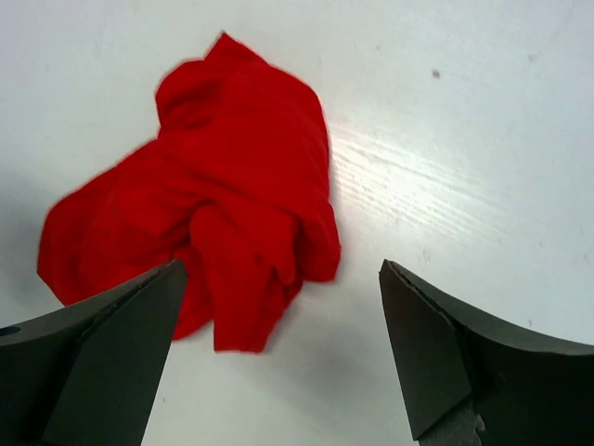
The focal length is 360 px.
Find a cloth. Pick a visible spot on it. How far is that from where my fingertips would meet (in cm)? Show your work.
Where the fingertips would meet: pixel (281, 269), depth ≈ 14.9 cm
Cloth: pixel (225, 194), depth ≈ 25.6 cm
Forward = object depth - fingertip depth = 25.6 - 14.9 = 10.7 cm
Right of the fingertips ≈ -4.4 cm
Down from the fingertips ≈ -4.0 cm
Distance = sqrt(forward^2 + right^2 + down^2) = sqrt(10.7^2 + (-4.4)^2 + (-4.0)^2) = 12.2 cm
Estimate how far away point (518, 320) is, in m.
0.29
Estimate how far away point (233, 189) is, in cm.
25.4
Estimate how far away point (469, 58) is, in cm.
30.1
